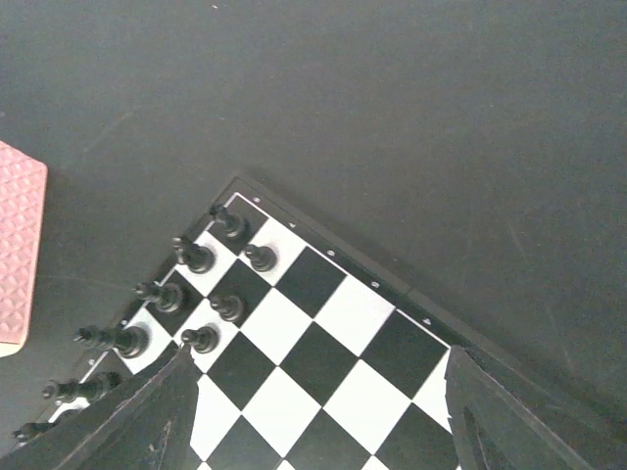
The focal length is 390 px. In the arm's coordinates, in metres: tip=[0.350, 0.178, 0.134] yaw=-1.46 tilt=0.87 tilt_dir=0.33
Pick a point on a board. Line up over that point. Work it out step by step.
Board: at (323, 379)
Going straight down, the gripper lands at: (374, 380)
Offset right in the image ~ -0.026 m
Offset up in the image ~ 0.000 m
Image right, in the arm's axes = (cos(yaw), sin(yaw)) = (cos(-1.46), sin(-1.46)) = (0.111, -0.994)
Image up, in the arm's axes = (-sin(yaw), cos(yaw)) = (0.994, 0.111)
Move = offset right * image right + offset up * image up = -0.026 * (0.111, -0.994) + 0.000 * (0.994, 0.111) = (-0.003, 0.026) m
New position = tip + move = (0.350, 0.178) + (-0.003, 0.026) = (0.347, 0.204) m
Length of the move = sqrt((-0.003)**2 + 0.026**2) = 0.026 m
Lined up already (within 0.02 m)? 0.026 >= 0.02, so no
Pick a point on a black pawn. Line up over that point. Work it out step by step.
Black pawn: at (262, 257)
Going straight down, the gripper lands at: (374, 380)
Offset right in the image ~ -0.060 m
Offset up in the image ~ 0.068 m
Image right, in the arm's axes = (cos(yaw), sin(yaw)) = (cos(-1.46), sin(-1.46)) = (0.111, -0.994)
Image up, in the arm's axes = (-sin(yaw), cos(yaw)) = (0.994, 0.111)
Move = offset right * image right + offset up * image up = -0.060 * (0.111, -0.994) + 0.068 * (0.994, 0.111) = (0.061, 0.067) m
New position = tip + move = (0.350, 0.178) + (0.061, 0.067) = (0.411, 0.245) m
Length of the move = sqrt(0.061**2 + 0.067**2) = 0.091 m
Lined up already (within 0.02 m)? 0.091 >= 0.02, so no
